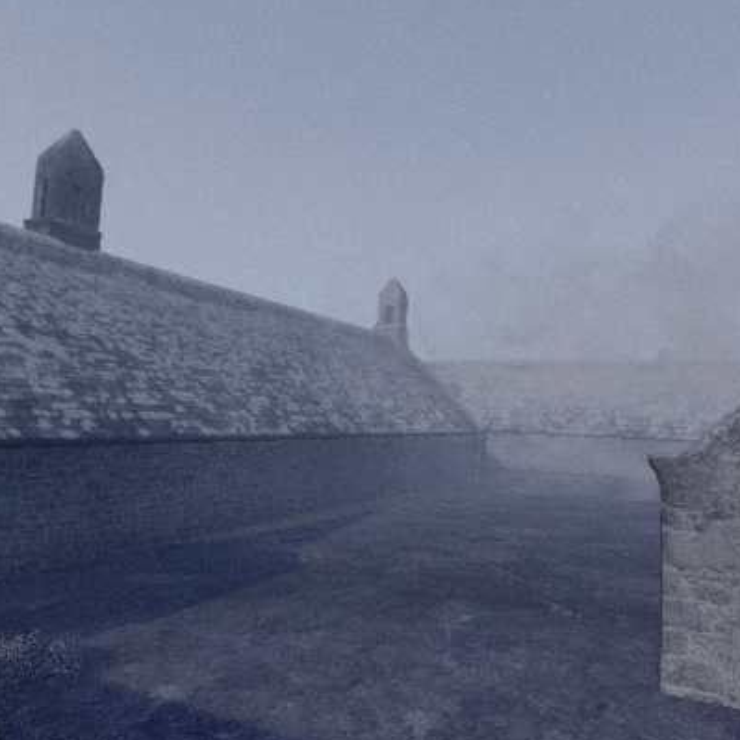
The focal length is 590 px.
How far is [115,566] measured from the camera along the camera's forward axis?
14.4 m

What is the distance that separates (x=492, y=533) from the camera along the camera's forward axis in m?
19.2

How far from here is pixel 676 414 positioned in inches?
1627

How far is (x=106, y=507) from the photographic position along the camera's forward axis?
1530cm

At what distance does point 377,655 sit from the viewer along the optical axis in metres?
9.30

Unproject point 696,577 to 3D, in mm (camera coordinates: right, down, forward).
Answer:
(4569, 2908, 7826)

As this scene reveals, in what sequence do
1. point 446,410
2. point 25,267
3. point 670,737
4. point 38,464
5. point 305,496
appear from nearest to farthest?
1. point 670,737
2. point 38,464
3. point 25,267
4. point 305,496
5. point 446,410

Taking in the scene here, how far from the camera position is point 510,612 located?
37.1 feet

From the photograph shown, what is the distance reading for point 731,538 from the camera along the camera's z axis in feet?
25.1

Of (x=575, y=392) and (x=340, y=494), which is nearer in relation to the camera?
(x=340, y=494)

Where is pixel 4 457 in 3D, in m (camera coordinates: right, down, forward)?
(-7.47, 1.82, 13.29)

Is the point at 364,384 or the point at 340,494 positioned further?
the point at 364,384

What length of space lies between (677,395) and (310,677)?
42057 mm

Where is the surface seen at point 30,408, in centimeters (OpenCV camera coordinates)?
(-749, 88, 1427)

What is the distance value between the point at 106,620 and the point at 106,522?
485cm

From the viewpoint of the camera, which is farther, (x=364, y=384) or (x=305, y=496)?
(x=364, y=384)

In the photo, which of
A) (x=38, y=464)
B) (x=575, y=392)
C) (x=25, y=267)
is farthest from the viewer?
(x=575, y=392)

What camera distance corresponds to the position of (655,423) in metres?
41.3

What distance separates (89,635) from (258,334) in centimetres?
1729

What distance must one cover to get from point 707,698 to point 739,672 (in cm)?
57

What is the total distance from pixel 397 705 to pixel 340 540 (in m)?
10.0

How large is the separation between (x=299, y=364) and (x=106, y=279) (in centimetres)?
827

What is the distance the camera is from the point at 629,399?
4422 centimetres
